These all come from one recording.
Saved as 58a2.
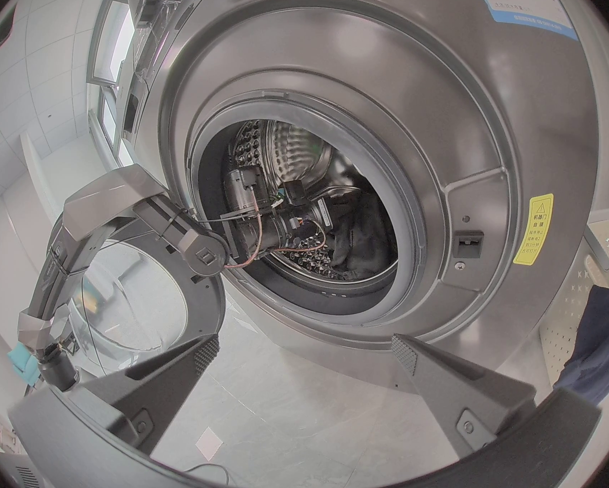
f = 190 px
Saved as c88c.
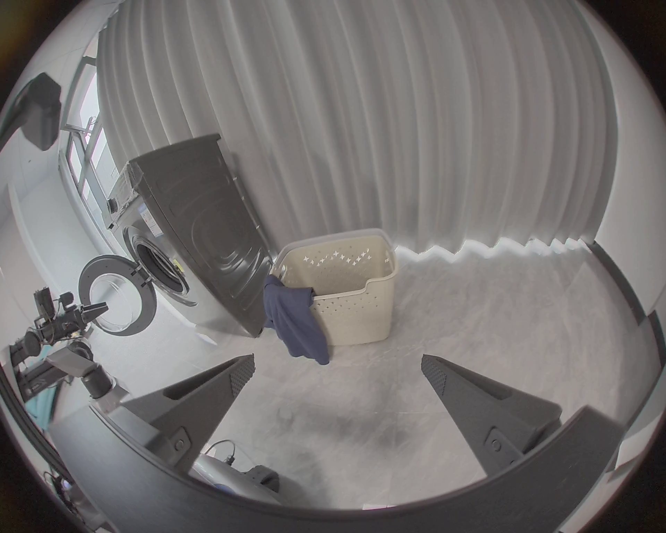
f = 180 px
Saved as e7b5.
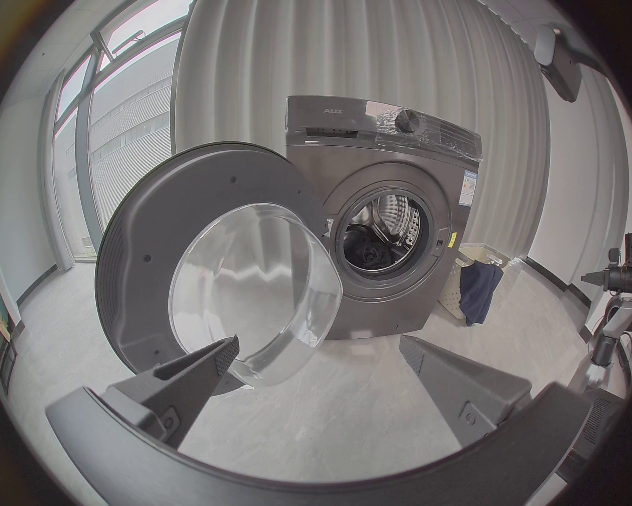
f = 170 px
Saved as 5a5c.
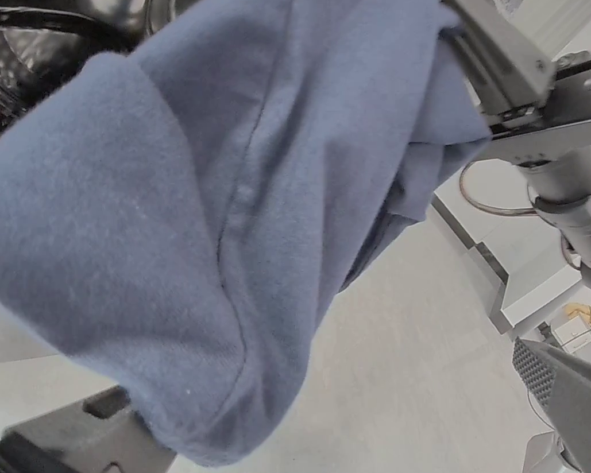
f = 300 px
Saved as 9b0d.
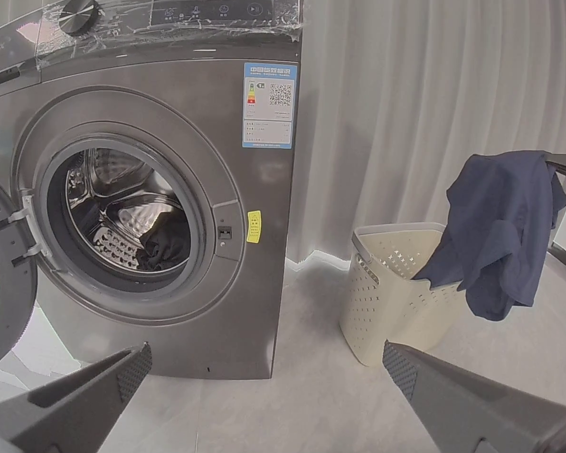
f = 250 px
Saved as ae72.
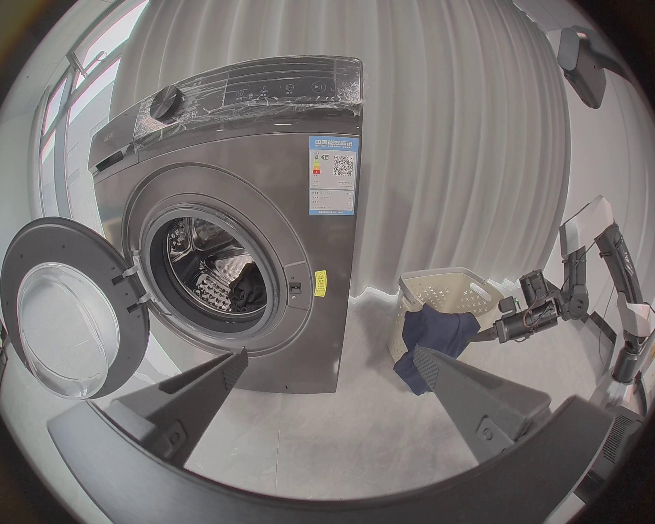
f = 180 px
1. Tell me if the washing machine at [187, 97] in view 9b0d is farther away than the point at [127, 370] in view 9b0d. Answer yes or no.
yes
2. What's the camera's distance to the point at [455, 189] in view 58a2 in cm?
9.7 cm
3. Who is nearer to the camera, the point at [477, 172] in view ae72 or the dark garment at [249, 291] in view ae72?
the dark garment at [249, 291] in view ae72
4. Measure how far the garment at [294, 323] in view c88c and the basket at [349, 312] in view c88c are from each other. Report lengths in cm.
16.3 cm
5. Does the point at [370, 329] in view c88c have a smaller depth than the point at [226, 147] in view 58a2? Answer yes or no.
no
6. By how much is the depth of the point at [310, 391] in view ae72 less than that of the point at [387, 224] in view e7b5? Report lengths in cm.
26.6 cm
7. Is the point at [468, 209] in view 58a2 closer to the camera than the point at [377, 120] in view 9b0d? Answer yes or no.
yes
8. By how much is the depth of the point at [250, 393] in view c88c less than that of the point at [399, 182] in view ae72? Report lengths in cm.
19.9 cm
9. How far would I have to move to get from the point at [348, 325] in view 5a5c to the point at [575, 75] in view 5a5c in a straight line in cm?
89.3 cm
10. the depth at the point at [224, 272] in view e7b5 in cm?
20.5 cm
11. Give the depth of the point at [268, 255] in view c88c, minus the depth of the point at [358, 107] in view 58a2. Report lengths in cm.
80.9 cm
